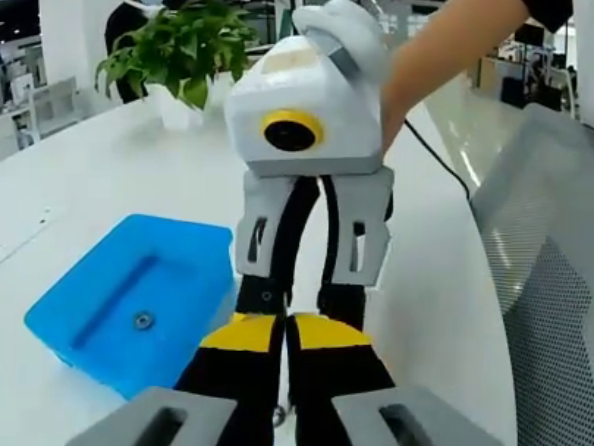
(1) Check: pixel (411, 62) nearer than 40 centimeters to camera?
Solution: yep
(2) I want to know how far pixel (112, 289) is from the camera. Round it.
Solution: 26 centimeters
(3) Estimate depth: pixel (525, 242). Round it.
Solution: 28 centimeters
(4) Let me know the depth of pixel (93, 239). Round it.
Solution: 34 centimeters
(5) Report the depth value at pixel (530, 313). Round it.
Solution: 23 centimeters
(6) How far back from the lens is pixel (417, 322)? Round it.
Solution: 24 centimeters
